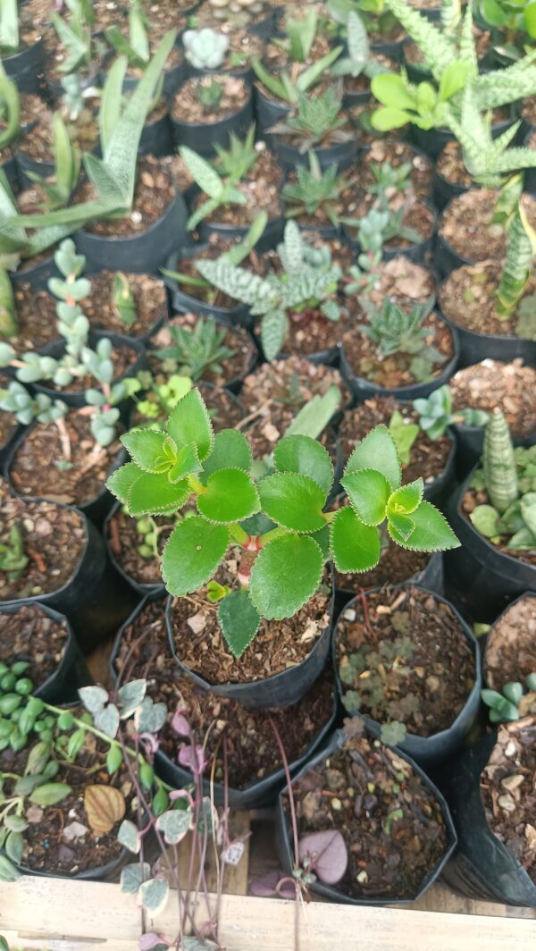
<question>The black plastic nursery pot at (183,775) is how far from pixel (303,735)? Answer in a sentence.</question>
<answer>It comes to 5.5 cm.</answer>
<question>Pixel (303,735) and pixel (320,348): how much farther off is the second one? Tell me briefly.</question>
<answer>By about 14.2 cm.</answer>
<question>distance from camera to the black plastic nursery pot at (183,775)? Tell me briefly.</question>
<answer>Around 34.1 cm.</answer>
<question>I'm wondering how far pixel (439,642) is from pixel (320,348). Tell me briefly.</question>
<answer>Somewhere around 20.8 cm.</answer>
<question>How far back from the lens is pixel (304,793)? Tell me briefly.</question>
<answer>Estimated at 33.2 cm.</answer>
